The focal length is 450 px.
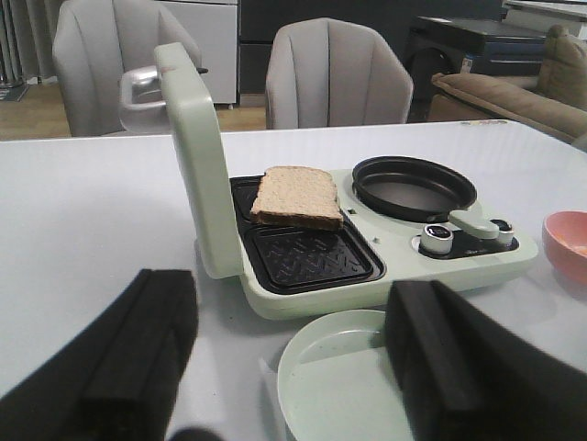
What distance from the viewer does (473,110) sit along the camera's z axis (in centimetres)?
177.8

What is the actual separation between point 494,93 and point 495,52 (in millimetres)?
440

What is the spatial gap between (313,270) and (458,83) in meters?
1.639

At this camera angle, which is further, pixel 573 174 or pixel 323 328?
pixel 573 174

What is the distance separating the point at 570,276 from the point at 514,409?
563 millimetres

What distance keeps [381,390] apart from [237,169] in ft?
1.564

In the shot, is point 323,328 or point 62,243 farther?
point 62,243

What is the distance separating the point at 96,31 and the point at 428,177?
4.373 feet

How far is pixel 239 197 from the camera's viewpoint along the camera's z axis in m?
0.577

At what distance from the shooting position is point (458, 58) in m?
2.110

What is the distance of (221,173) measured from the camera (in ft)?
1.086

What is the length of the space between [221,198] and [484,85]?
67.10 inches

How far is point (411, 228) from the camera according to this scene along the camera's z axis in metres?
0.539

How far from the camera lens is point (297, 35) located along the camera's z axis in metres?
1.393

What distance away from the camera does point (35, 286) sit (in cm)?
49.5

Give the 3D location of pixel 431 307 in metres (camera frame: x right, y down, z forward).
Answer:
(0.030, 0.023, 0.098)

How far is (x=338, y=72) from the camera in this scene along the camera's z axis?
1.458 m

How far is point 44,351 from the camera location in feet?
1.375

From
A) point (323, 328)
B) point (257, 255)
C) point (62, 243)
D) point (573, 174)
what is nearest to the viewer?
point (323, 328)

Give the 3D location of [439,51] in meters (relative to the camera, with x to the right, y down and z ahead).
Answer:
(0.714, -0.725, 2.222)

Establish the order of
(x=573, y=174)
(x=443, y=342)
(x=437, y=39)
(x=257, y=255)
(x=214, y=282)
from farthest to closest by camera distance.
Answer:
(x=437, y=39)
(x=573, y=174)
(x=214, y=282)
(x=257, y=255)
(x=443, y=342)

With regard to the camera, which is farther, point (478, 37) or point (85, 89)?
point (478, 37)

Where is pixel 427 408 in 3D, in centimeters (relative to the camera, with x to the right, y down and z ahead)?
(2.4, 3.8, 8.3)
